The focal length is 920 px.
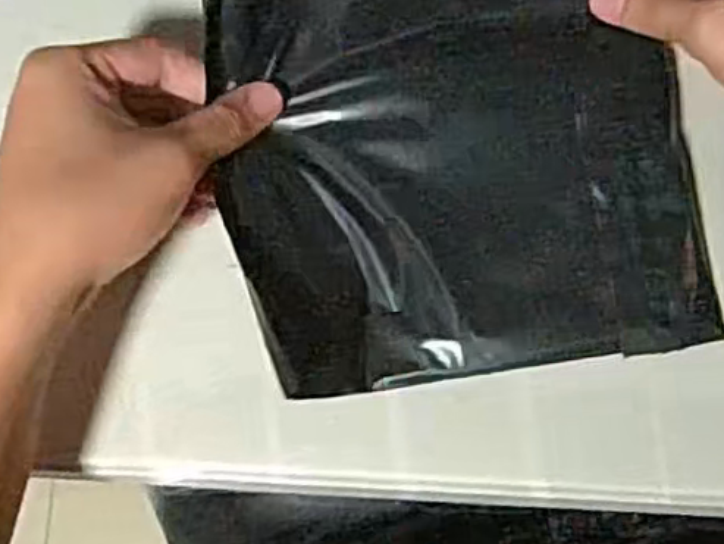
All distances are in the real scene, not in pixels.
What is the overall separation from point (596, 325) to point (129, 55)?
219mm

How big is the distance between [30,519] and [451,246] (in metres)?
0.907

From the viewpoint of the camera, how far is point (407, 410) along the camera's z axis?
0.391m

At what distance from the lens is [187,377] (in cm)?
39.6

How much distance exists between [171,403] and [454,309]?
0.412 ft

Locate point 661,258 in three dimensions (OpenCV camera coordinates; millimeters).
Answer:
(126, -6, 377)

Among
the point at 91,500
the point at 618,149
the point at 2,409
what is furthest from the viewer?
the point at 91,500

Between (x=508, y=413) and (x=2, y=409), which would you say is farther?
(x=508, y=413)

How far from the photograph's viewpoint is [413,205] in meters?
0.395

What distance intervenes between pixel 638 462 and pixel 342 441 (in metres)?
0.125

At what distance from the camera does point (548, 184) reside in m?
0.387

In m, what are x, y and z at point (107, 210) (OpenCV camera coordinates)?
(-0.093, -0.022, 0.349)

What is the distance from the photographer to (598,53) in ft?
1.253

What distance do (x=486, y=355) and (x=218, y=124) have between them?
14.5 cm

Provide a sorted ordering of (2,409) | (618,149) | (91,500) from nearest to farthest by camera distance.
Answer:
(2,409), (618,149), (91,500)

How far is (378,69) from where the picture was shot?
1.308 ft

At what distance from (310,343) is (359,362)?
0.022 meters

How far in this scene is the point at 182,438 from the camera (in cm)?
38.9

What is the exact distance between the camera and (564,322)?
0.378 m

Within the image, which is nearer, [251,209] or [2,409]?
[2,409]

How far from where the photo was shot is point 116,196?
0.352 m

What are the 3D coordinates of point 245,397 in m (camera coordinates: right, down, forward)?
(-0.049, 0.053, 0.393)
